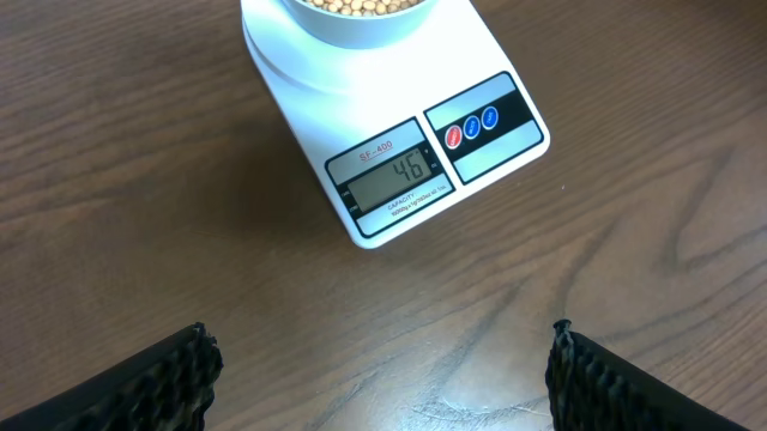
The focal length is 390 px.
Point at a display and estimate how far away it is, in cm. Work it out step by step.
Pixel: (403, 172)
Edge pixels: (354, 198), (424, 161)
Size in the image = √((424 − 354)² + (198 − 161)²) = 79 px
Real size ≈ 5.1 cm
Depth = focal length × real size / size in the image = 390 × 5.1 / 79 = 25.2 cm
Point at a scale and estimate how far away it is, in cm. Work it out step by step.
Pixel: (411, 114)
Edge pixels: (294, 132), (487, 27)
Size in the image = √((487 − 294)² + (132 − 27)²) = 220 px
Real size ≈ 15.1 cm
Depth = focal length × real size / size in the image = 390 × 15.1 / 220 = 26.8 cm
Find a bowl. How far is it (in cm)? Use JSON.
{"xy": [344, 30], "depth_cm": 20.7}
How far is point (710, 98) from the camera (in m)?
0.30
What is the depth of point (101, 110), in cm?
26.1
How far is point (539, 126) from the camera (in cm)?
26.3
